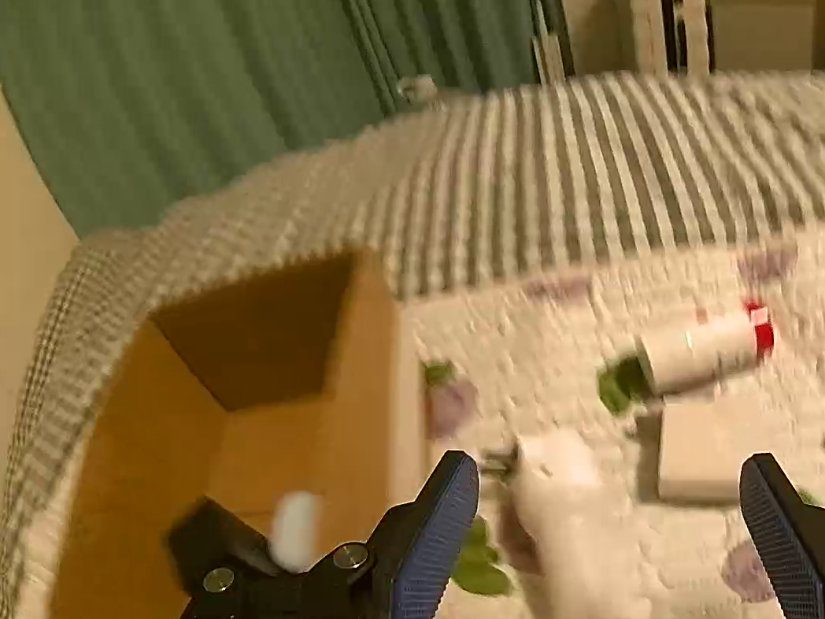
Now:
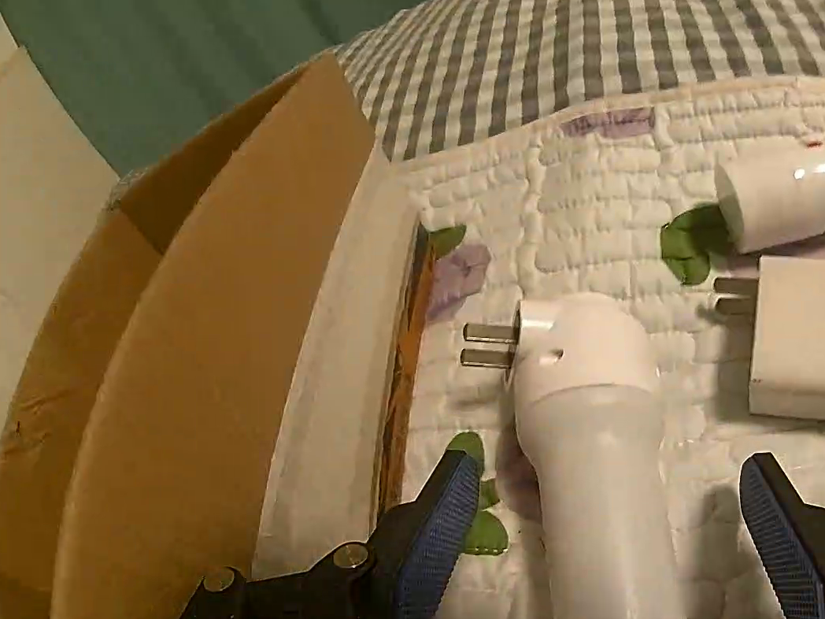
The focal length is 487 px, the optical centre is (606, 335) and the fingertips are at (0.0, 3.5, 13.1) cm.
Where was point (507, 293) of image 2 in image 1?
[492, 419]
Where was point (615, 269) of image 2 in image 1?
[568, 403]
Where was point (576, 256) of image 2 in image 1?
[541, 394]
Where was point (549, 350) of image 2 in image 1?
[538, 466]
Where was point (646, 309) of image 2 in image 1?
[589, 430]
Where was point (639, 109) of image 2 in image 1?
[580, 278]
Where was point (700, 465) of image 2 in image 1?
[630, 531]
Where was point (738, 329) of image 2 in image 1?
[649, 444]
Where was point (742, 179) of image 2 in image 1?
[652, 348]
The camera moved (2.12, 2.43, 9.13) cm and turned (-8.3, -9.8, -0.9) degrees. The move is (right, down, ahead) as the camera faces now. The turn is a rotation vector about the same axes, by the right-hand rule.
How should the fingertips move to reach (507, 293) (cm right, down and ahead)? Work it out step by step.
In image 1: (492, 419)
Lens distortion: small
Corrected for the turn = (492, 419) rotated by (8.3, 9.8, 0.9) degrees = (578, 345)
Shift in x = 578 - 507 = 71 px
Pixels from centre = 578 - 606 = -28 px
Depth = (focal length * move right - pixels from centre * move ahead) / shift = (487 * 2.12 - (-28) * 9.13) / 71 = (1032.44 - (-255.64)) / 71 = 1288.08 / 71 = 18.1 cm
Right of the camera = (x - centre x) * depth / focal length = (507 - 606) * 18.1 / 487 = -3.7 cm
Down from the camera = (y - centre y) * depth / focal length = (293 - 335) * 18.1 / 487 = -1.6 cm
Offset = (right, down, depth) - fingertips = (-3.7, -1.6, 18.1) - (0.0, 3.5, 13.1) = (-3.7, -5.1, 5.0) cm
Is that point where the fingertips would close? no
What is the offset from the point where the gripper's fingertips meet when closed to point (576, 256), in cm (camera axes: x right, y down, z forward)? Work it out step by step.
In image 1: (541, 394)
Lens distortion: small
Corrected for the turn = (541, 394) rotated by (8.3, 9.8, 0.9) degrees = (625, 322)
Shift in y = 322 - 256 = 66 px
Pixels from centre = 322 - 335 = -13 px
Depth = (focal length * move down - pixels from centre * move ahead) / shift = (487 * 2.43 - (-13) * 9.13) / 66 = (1183.41 - (-118.69)) / 66 = 1302.1 / 66 = 19.7 cm
Right of the camera = (x - centre x) * depth / focal length = (576 - 606) * 19.7 / 487 = -1.2 cm
Down from the camera = (y - centre y) * depth / focal length = (256 - 335) * 19.7 / 487 = -3.2 cm
Offset = (right, down, depth) - fingertips = (-1.2, -3.2, 19.7) - (0.0, 3.5, 13.1) = (-1.2, -6.7, 6.6) cm
Is that point where the fingertips would close? no
